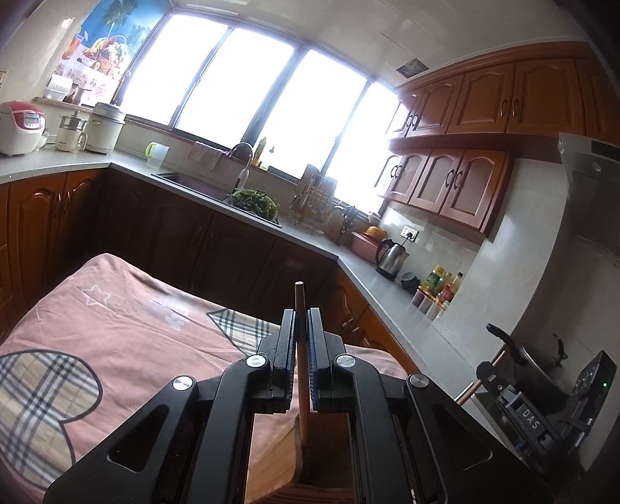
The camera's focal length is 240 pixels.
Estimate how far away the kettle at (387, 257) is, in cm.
152.8
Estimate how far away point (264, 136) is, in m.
1.74
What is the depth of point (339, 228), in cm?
169.0
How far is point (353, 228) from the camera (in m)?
1.79
